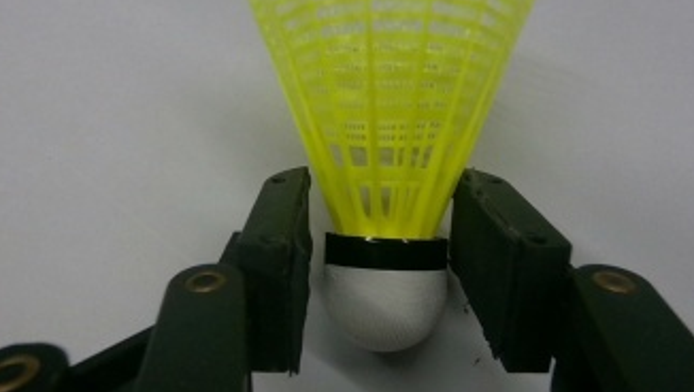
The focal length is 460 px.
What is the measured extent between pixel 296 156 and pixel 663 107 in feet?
0.331

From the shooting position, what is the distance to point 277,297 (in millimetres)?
69

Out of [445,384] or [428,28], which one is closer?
[428,28]

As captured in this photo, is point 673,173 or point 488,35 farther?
point 673,173

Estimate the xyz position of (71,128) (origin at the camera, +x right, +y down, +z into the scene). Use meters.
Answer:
(-0.079, -0.019, 0.130)

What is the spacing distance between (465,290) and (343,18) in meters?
0.053

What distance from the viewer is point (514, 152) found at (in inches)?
4.85

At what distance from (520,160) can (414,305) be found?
6.1 centimetres

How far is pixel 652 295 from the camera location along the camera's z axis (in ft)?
0.212

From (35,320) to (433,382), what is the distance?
97 mm

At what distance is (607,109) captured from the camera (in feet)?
0.414

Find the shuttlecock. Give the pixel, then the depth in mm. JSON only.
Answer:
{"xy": [392, 84], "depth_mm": 75}

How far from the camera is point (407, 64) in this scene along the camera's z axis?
74 millimetres

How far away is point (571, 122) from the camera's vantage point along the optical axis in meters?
0.125

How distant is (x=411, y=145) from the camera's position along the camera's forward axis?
0.256ft

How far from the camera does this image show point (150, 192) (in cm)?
12.3

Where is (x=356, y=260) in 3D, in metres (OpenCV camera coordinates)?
(0.002, 0.011, 0.079)
